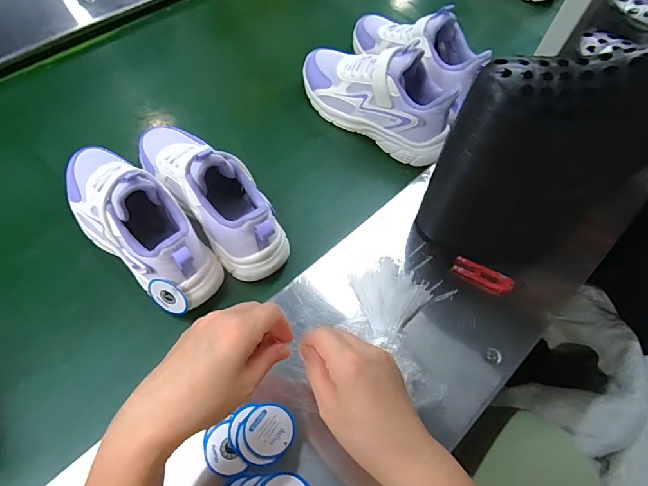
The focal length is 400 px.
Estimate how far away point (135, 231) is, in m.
0.409
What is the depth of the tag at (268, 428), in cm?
38.7
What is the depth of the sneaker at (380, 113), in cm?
56.7
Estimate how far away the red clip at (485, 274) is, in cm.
47.1
